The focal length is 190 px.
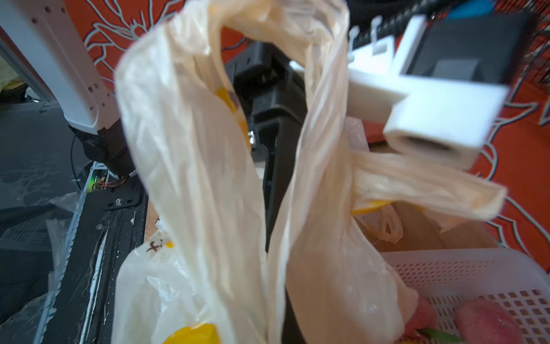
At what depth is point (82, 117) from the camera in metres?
0.300

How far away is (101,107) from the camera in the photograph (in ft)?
0.994

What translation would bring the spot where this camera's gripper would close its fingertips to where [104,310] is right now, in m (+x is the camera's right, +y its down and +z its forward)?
(-0.261, 0.161, 0.209)

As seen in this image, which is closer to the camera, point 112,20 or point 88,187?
point 88,187

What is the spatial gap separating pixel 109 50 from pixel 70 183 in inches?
14.19

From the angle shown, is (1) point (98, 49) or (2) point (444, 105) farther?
(1) point (98, 49)

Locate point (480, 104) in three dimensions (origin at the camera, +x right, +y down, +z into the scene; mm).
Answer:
(71, -20, 65)

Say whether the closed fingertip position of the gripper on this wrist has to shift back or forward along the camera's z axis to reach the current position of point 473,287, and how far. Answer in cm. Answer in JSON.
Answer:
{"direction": "forward", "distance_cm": 24.6}

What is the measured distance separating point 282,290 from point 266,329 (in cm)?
1.2

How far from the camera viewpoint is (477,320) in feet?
0.946

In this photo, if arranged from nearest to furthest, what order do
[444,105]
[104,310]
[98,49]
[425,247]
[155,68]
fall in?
[155,68], [444,105], [104,310], [425,247], [98,49]

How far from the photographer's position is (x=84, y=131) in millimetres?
320

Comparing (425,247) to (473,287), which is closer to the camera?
(473,287)

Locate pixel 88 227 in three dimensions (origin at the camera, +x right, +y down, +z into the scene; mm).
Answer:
(-352, 108, 374)

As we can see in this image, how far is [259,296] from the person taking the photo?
7.2 cm

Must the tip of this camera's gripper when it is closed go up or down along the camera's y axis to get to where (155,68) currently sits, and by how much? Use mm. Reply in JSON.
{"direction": "up", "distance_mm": 73}

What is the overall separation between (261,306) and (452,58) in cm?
11.6

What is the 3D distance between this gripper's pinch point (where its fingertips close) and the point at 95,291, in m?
0.389

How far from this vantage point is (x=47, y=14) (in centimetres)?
21.1

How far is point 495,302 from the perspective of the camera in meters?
0.316

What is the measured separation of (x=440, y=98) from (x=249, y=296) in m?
0.097

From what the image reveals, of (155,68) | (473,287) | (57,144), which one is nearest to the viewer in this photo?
(155,68)

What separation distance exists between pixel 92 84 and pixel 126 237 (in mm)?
254

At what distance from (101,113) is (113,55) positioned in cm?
37.9

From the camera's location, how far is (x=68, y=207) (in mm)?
393

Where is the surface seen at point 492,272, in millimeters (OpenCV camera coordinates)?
(364, 159, 312)

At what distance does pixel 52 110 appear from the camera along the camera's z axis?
550 mm
